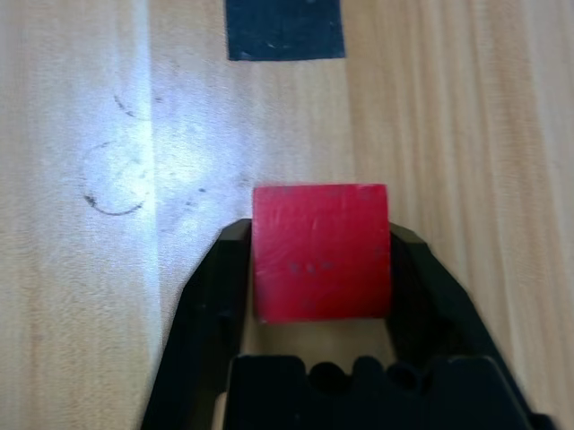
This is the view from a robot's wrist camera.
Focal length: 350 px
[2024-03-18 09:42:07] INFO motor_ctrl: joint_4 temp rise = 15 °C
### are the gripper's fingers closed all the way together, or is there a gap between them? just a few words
there's a gap between them

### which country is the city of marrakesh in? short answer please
morocco

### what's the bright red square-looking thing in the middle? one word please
block

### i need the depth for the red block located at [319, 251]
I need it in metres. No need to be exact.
approx. 0.11 m

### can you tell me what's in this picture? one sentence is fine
a black gripper is around a red block above a light wooden surface, with a dark square patch near the top.

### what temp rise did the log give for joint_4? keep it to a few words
15 °c

